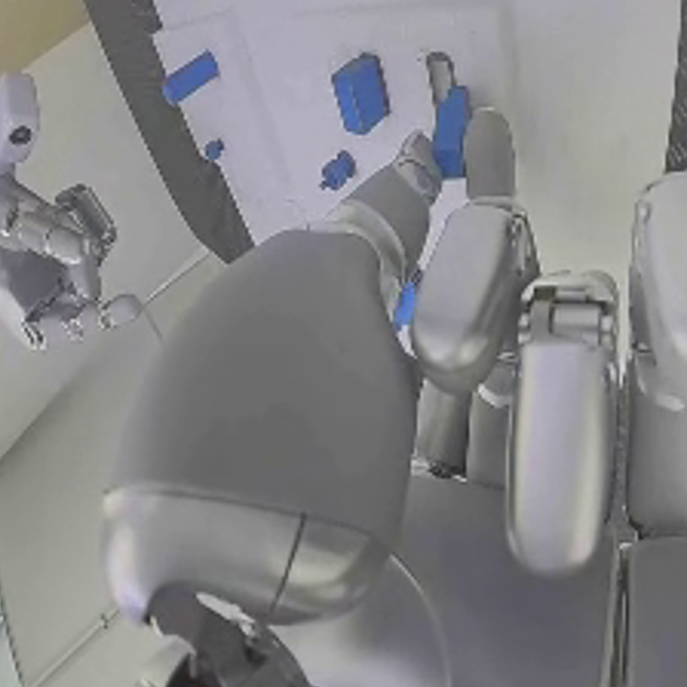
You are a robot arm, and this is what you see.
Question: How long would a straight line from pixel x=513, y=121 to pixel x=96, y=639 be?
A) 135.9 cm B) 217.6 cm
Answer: A)

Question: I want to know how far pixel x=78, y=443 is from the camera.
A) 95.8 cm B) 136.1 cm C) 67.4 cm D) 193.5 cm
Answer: B)

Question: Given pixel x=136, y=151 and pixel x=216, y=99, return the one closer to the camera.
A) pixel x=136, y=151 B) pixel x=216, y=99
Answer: B)

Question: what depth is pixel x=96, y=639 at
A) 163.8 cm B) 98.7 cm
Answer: B)

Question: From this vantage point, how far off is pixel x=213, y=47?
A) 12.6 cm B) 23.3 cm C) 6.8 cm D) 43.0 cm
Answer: B)

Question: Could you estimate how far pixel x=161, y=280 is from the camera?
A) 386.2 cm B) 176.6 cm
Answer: B)

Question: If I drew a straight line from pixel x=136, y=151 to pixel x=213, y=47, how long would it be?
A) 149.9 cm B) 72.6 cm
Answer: A)

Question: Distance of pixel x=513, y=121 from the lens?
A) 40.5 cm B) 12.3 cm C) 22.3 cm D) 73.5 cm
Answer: B)

